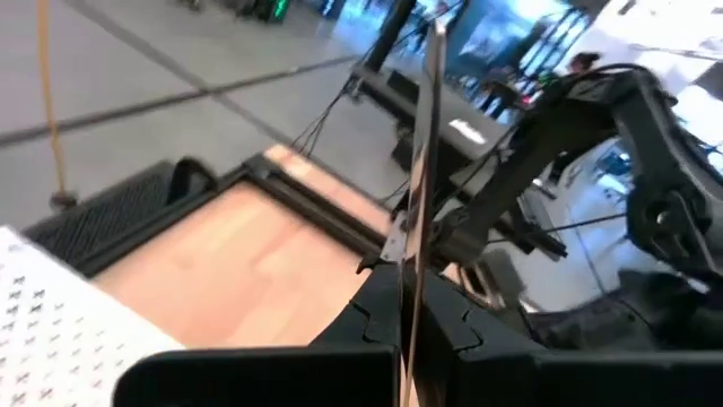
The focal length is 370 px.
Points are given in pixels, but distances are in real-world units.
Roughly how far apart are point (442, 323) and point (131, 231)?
481 mm

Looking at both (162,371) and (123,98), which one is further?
(123,98)

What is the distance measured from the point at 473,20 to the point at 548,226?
56.0cm

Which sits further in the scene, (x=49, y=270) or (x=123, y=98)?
(x=123, y=98)

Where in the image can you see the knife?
[420,170]

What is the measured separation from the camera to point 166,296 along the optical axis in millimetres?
424

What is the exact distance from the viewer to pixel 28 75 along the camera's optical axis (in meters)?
1.904

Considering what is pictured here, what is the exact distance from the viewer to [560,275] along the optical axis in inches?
116.69

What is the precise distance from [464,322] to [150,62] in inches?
123.66

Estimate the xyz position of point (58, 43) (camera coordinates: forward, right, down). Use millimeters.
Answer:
(2227, -1883, -1007)

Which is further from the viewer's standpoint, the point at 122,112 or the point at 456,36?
the point at 122,112

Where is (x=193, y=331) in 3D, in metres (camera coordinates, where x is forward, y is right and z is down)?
(0.408, -0.191, 0.140)

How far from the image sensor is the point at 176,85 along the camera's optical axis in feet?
8.301

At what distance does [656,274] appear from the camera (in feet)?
0.888

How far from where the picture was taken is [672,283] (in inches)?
10.33

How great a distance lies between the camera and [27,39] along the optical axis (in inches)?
83.67

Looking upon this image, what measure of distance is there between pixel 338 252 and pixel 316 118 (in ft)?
8.930

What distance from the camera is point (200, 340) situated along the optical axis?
404 millimetres
